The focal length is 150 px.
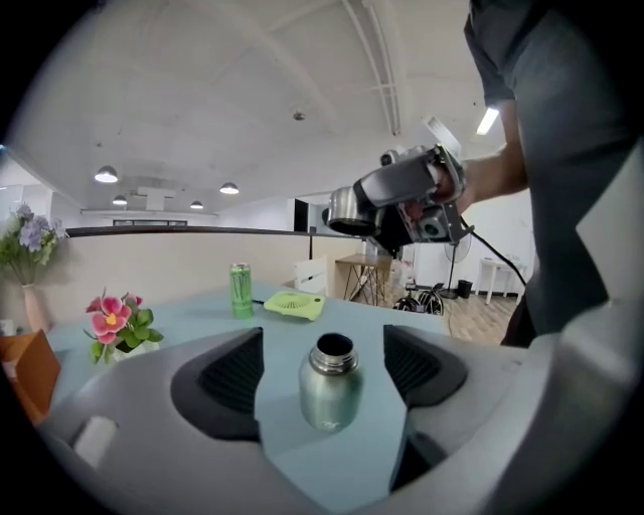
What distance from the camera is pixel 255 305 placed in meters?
0.467

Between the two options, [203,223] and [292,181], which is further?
[203,223]

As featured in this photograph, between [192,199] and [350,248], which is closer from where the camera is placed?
[350,248]

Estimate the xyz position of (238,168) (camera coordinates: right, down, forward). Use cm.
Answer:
(-254.3, -264.7, 384.9)

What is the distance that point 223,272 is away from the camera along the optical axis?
0.604m

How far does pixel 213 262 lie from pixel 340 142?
3809 mm

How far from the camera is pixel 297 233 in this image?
107.3cm

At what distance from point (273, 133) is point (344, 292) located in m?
3.599

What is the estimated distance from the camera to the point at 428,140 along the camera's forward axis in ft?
7.668

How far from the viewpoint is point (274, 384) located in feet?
0.619

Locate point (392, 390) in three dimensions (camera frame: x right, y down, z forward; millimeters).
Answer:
(109, 211, 179)

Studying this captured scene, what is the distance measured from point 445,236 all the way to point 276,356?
33.2 centimetres

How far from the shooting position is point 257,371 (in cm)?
7.0

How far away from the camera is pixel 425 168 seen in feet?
0.332

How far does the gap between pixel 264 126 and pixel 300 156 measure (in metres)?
1.208

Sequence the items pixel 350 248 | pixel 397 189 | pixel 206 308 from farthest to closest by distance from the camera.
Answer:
pixel 350 248 → pixel 206 308 → pixel 397 189

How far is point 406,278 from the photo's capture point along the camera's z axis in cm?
309.9
